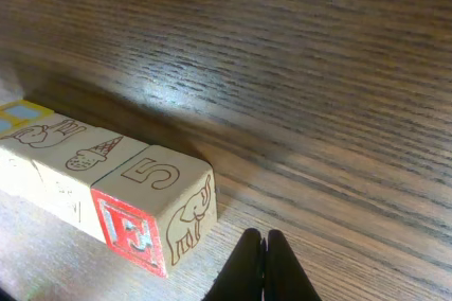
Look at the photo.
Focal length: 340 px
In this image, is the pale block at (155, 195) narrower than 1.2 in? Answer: No
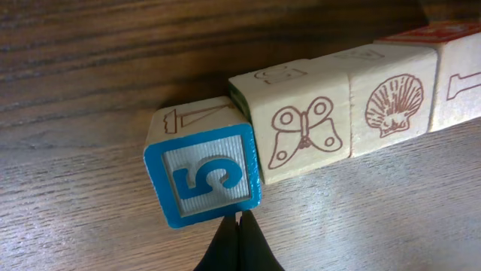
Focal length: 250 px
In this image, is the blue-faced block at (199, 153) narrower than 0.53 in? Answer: No
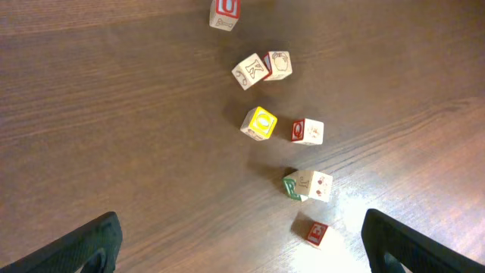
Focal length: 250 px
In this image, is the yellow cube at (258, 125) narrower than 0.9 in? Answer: No
